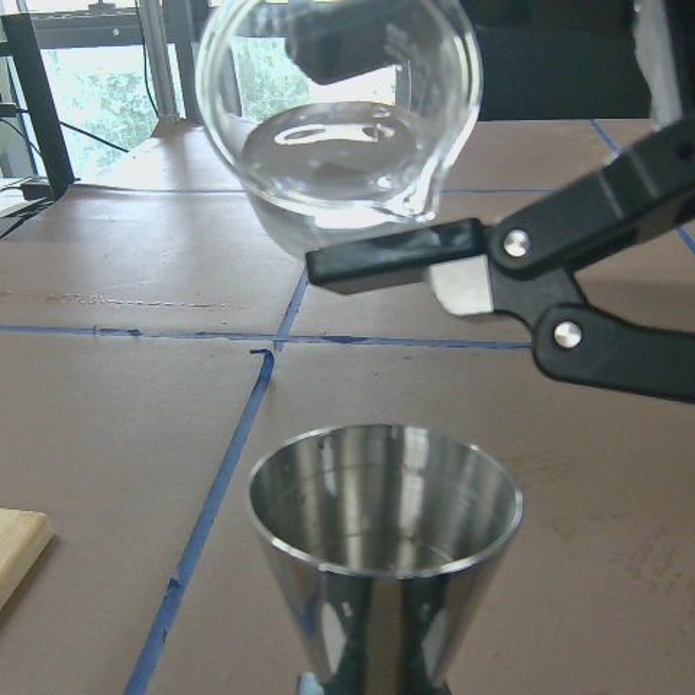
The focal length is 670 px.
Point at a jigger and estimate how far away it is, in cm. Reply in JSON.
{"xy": [385, 521], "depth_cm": 19.6}
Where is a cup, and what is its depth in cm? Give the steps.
Pixel: (291, 86)
Opposite edges: (206, 128), (471, 128)
Apparent span = 471 - 206 = 265 px
Real span: about 5.4 cm
Depth = focal length * real span / apparent span = 670 * 5.4 / 265 = 13.7 cm
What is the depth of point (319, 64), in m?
0.140
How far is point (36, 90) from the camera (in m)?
1.003
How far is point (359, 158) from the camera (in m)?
0.140
